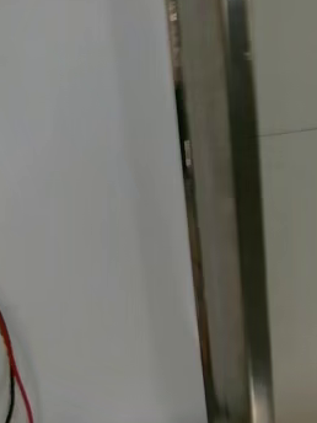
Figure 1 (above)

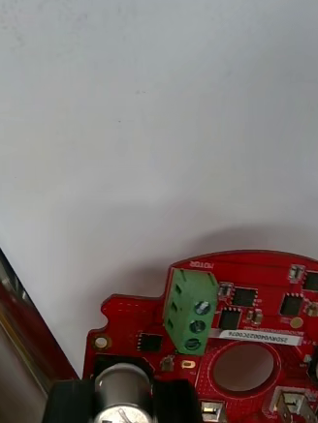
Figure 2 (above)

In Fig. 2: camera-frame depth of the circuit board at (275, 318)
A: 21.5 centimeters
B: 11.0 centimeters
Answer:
B
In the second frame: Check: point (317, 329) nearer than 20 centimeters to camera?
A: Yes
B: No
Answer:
A
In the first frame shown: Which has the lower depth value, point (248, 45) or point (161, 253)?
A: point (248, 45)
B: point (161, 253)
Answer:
A
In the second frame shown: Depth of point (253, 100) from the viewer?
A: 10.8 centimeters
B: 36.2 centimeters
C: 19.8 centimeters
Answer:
A
